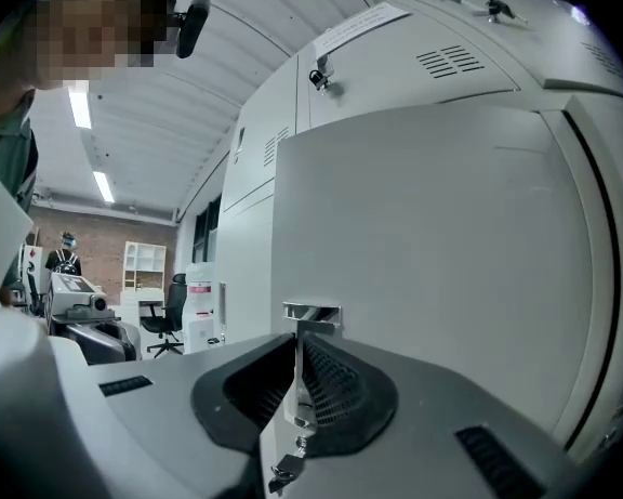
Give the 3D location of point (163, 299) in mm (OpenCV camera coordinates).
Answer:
(-3421, 1159, 2873)

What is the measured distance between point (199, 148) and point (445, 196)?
2664 millimetres

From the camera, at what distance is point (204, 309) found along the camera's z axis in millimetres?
1261

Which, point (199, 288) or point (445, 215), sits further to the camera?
point (199, 288)

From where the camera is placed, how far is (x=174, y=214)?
11.190ft

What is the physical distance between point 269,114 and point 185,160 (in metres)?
2.610

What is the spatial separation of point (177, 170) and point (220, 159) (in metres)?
1.052

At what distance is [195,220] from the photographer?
327.4 cm

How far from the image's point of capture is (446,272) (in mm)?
105

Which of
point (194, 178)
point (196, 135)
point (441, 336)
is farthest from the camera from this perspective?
point (194, 178)

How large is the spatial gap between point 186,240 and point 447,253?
4.139 m

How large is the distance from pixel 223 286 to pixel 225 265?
0.155 feet

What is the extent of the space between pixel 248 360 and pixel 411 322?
0.423 feet

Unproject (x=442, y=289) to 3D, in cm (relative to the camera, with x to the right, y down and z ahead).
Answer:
(10.0, 2.9, 10.5)

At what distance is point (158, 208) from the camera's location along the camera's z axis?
10.075 ft

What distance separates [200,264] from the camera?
128.7 cm

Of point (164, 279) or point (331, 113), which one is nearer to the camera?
point (331, 113)

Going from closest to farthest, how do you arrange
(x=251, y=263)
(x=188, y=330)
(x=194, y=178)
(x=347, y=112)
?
(x=347, y=112), (x=251, y=263), (x=188, y=330), (x=194, y=178)

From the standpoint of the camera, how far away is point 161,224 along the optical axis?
320.5 centimetres

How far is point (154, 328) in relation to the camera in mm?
1526

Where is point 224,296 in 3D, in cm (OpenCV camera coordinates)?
(-19.1, 10.3, 32.4)

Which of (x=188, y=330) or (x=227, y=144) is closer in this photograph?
(x=188, y=330)

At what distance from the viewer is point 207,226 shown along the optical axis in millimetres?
2672
